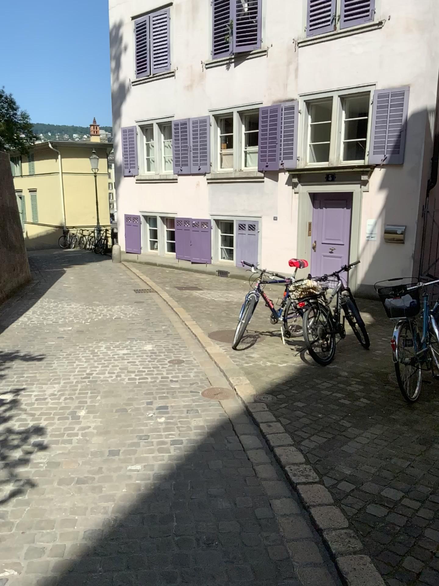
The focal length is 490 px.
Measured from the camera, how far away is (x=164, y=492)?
272cm

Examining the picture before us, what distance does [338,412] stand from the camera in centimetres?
382

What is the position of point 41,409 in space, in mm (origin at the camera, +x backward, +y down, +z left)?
(-3807, 921, 1395)

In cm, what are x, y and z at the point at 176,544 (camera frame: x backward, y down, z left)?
(-228, 118, 21)

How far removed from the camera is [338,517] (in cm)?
245

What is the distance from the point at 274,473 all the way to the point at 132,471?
85 centimetres

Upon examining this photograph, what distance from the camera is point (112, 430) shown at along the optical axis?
3488 mm

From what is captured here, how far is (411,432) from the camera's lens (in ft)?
11.4

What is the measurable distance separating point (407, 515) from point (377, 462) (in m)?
0.55

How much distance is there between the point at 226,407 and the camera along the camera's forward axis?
3.90 metres

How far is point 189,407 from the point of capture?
391 cm

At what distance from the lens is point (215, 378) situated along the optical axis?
4.56m

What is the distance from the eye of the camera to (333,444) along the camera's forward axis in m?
3.27

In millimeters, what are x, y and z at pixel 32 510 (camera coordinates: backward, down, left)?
(-2514, 1125, 968)

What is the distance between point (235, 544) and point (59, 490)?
1053 mm
